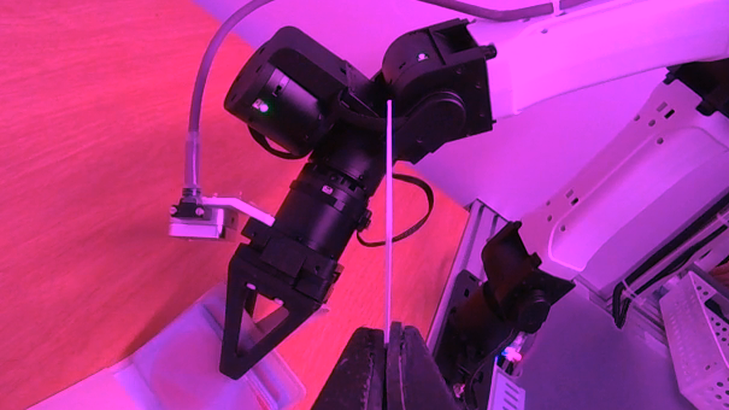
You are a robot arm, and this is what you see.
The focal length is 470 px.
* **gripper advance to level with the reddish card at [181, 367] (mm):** 166
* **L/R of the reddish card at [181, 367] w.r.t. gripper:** left
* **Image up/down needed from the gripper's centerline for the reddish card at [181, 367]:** down
